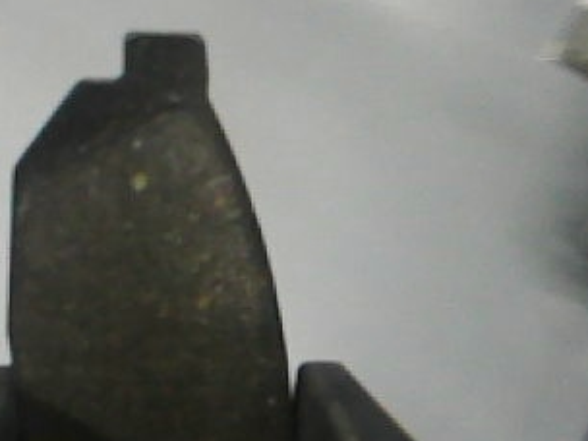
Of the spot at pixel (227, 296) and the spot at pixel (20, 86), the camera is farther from the spot at pixel (20, 86).
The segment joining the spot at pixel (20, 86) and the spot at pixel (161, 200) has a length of 5 ft.
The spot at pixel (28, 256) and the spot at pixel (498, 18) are 5 ft apart.
